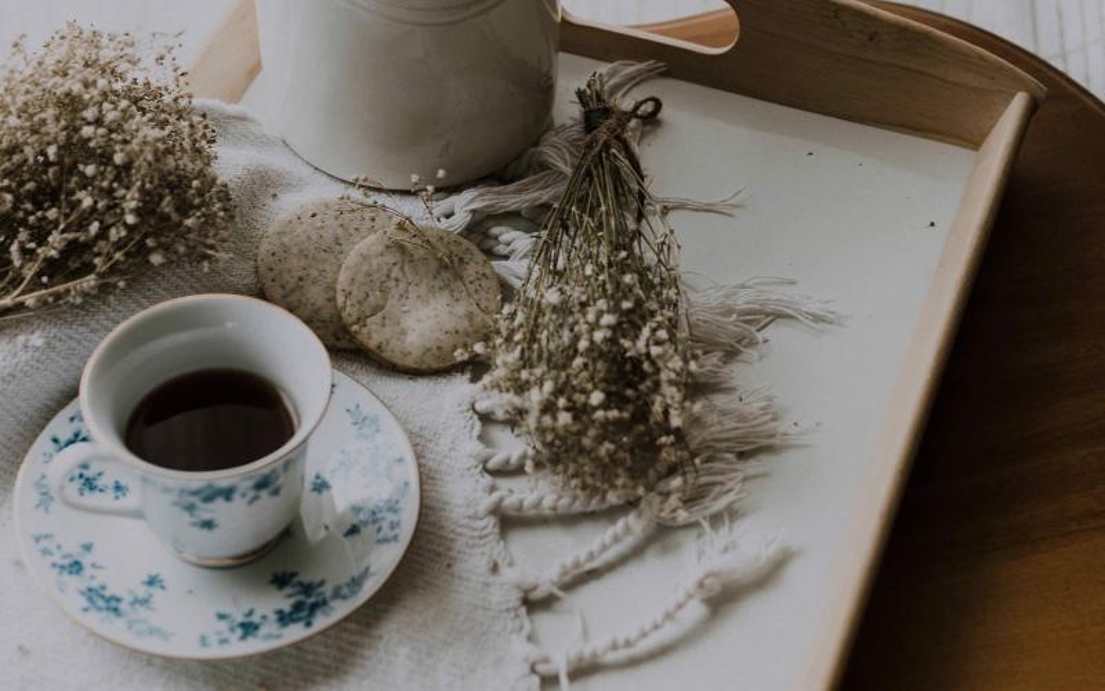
depth from camera for the porcelain saucer
About 676 mm
Length of the fringed tassel at (692, 592) (longest side)?
About 94 mm
Camera-to-dried grass sprig at (602, 324) range?
About 702 mm
Does the white teacup or the speckled cookie at (417, 299) sit farther from the camera?
The speckled cookie
Judging from the image, how far is the porcelain saucer at (241, 596) from the white teacup at (214, 494)?
About 49 mm
Before I do anything, I need to know how wide the fringed tassel at (692, 592) is.
About 14 mm
Edge to edge, how wide is the dried grass sprig at (602, 324)?
About 68 mm
